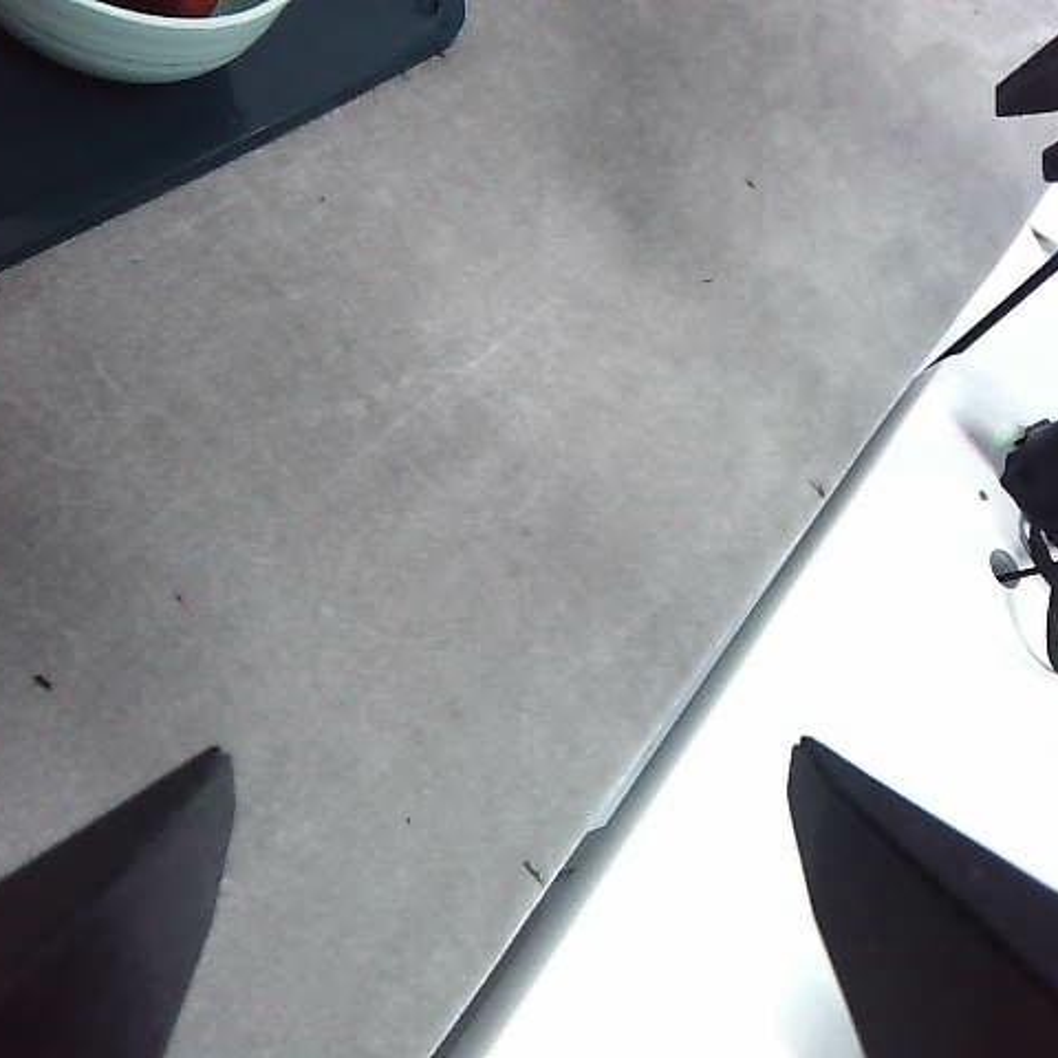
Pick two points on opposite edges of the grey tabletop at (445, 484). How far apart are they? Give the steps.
Physical span: about 26.1 cm
Edges: (90, 231), (702, 668)
Apparent span = sqrt((702 - 90)^2 + (668 - 231)^2) = 752 px
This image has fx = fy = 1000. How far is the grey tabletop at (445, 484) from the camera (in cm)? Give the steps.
Distance from the camera = focal length * physical span / apparent span = 1000 * 26.1 / 752 = 34.7 cm
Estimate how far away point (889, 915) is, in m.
0.094
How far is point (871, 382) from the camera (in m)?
0.483
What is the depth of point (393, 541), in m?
0.337
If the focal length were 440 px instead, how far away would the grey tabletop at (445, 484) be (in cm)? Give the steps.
Distance from the camera = focal length * physical span / apparent span = 440 * 26.1 / 752 = 15.3 cm
